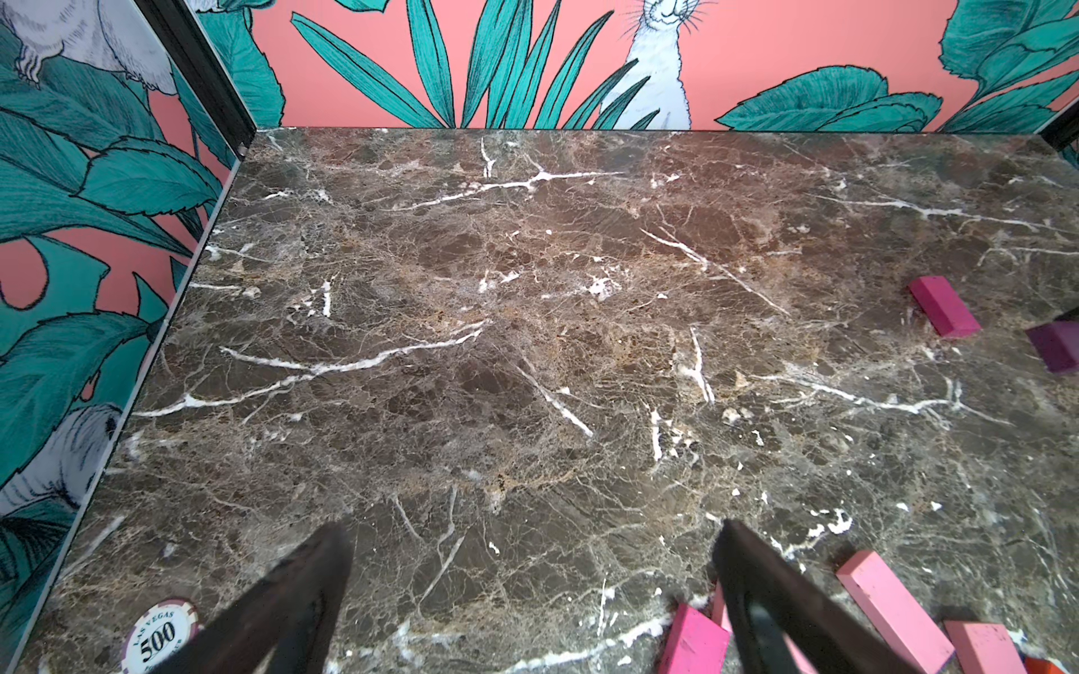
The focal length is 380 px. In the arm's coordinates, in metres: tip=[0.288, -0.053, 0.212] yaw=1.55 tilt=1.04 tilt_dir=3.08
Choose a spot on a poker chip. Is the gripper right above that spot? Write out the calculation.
Poker chip: at (160, 633)
Spot straight below the gripper: (511, 568)
Error right in the image ≈ -0.216 m
Error up in the image ≈ -0.034 m
Image right, in the arm's axes = (cos(yaw), sin(yaw)) = (cos(1.55), sin(1.55)) = (0.021, 1.000)
Image up, in the arm's axes = (-sin(yaw), cos(yaw)) = (-1.000, 0.021)
Move = error right × image right + error up × image up = -0.216 × (0.021, 1.000) + (-0.034) × (-1.000, 0.021) = (0.029, -0.217) m
Target = tip + move = (0.288, -0.053) + (0.029, -0.217) = (0.317, -0.270) m
Length of the move = √(0.029² + (-0.217)²) = 0.219 m
Lined up (within 0.02 m)? 0.219 ≥ 0.02, so no
